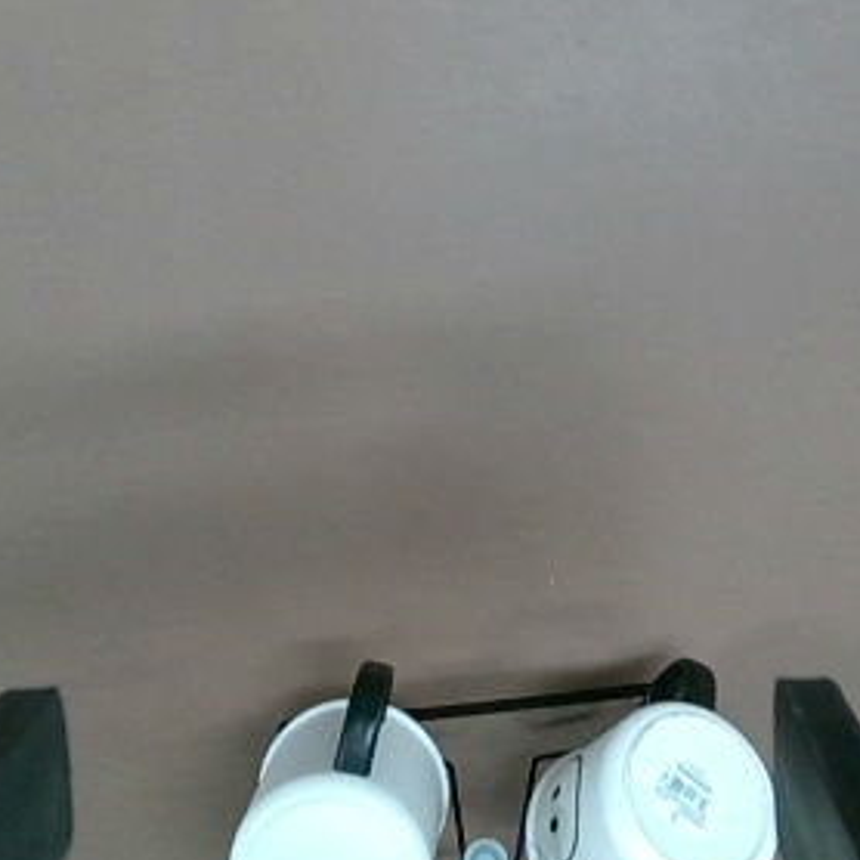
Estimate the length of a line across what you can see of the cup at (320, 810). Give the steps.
True size ≈ 8.0 cm
Edges: (257, 789), (433, 848)
Apparent size = √((433 − 257)² + (848 − 789)²) = 186 px
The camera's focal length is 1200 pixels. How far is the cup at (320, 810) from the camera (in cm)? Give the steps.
Distance = focal length × true size / apparent size = 1200 × 8.0 / 186 = 51.6 cm
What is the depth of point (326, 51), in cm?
61.7
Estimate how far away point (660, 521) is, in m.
0.644
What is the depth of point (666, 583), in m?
0.648
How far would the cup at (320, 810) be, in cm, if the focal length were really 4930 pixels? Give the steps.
Distance = focal length × true size / apparent size = 4930 × 8.0 / 186 = 212.0 cm
